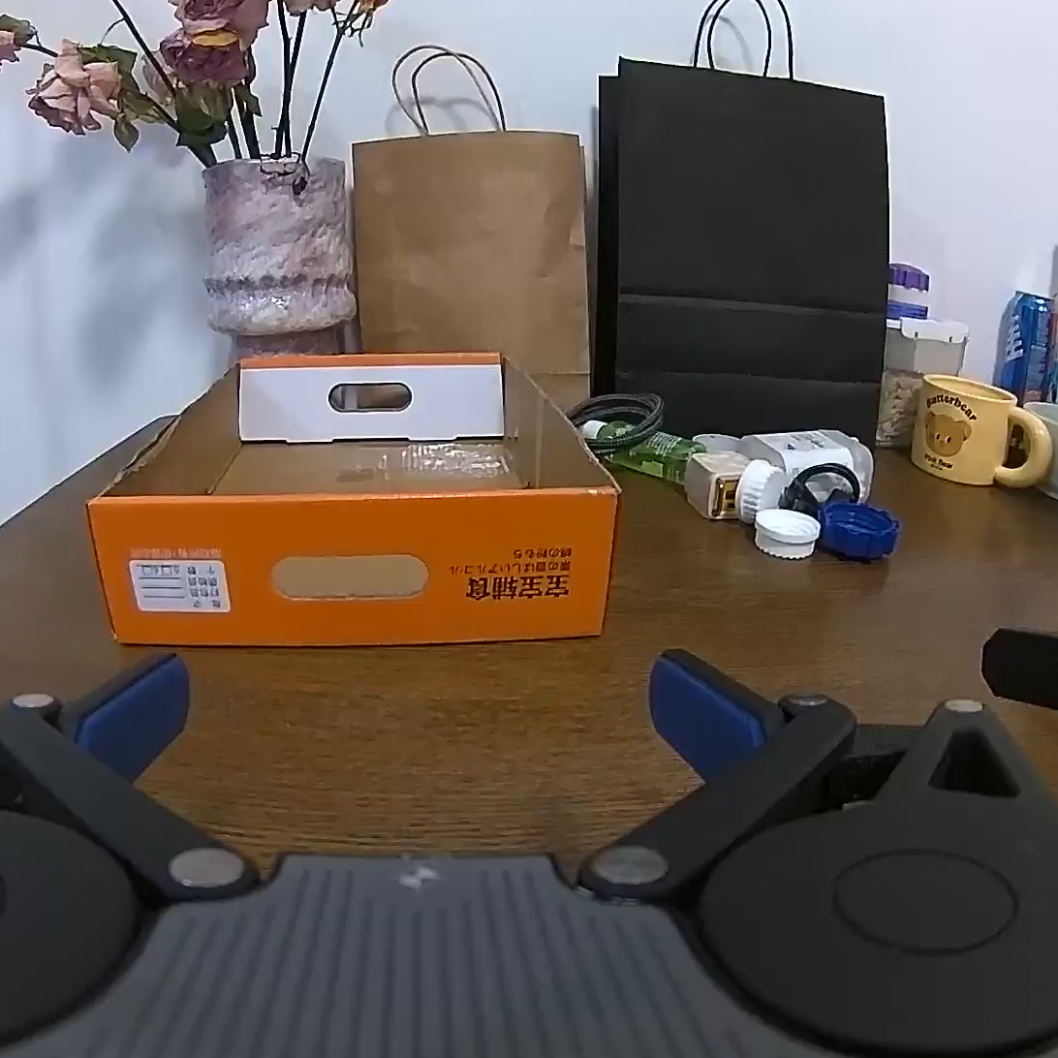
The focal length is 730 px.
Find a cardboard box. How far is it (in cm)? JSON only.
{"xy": [326, 498], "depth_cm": 29.4}
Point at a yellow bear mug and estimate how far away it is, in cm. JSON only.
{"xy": [966, 420], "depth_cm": 49.1}
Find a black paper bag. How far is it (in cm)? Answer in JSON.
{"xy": [740, 275], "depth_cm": 55.6}
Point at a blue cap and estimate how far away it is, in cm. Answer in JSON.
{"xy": [863, 533], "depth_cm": 37.7}
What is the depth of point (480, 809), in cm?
22.5
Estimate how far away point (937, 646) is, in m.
0.289
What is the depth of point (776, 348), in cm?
56.9
